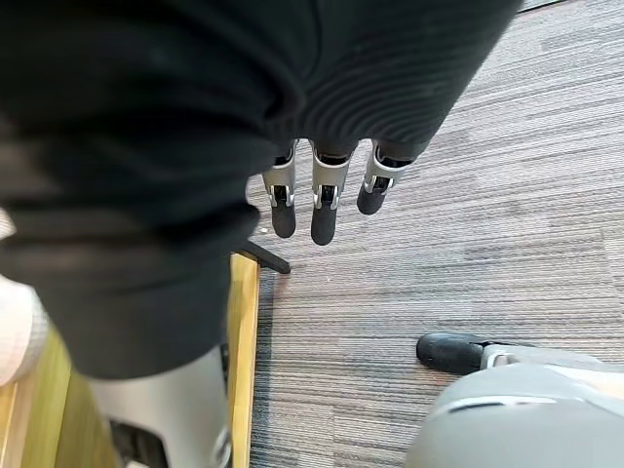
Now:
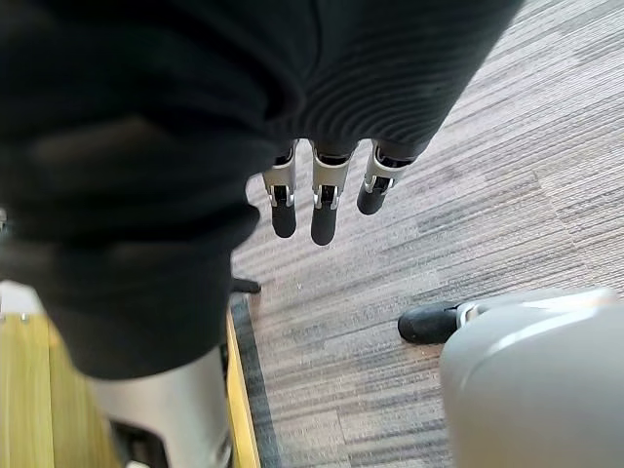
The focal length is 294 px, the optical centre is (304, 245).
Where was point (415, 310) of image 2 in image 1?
[439, 335]
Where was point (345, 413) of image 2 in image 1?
[341, 412]
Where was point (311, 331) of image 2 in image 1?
[329, 325]
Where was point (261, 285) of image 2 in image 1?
[292, 267]
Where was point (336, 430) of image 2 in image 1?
[328, 425]
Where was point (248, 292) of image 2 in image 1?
[277, 271]
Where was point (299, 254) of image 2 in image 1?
[336, 248]
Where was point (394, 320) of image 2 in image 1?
[414, 338]
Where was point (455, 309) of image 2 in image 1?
[482, 346]
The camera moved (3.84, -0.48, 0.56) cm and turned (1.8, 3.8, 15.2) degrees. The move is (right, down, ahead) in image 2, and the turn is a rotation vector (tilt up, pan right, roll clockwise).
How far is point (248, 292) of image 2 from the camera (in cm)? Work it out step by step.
Same point in image 1: (277, 271)
Lens distortion: small
With the camera's turn undone = (277, 271) rotated by (-1.8, -3.8, -15.2) degrees = (266, 289)
Disparity in x = 266 − 248 = 18 px
Pixels from centre = 266 − 304 = -38 px
Depth = (focal length × move right − pixels from centre × move ahead) ÷ disparity = (294 × 3.84 − (-38) × 0.56) ÷ 18 = (1128.96 − (-21.28)) ÷ 18 = 1150.24 ÷ 18 = 63.9 cm
